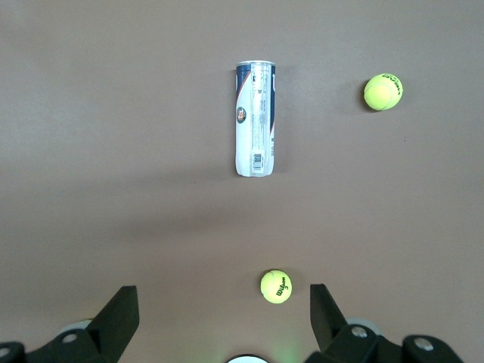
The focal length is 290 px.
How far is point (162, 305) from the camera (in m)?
0.686
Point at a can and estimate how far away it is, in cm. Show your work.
Pixel: (255, 75)
Opposite edges: (254, 176), (255, 60)
Size in pixels = sqrt((255 - 254)^2 + (176 - 60)^2) = 116 px
Actual size ≈ 20.4 cm
Depth = focal length * actual size / size in pixels = 290 * 20.4 / 116 = 51.0 cm
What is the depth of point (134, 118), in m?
0.599
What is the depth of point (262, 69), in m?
0.507
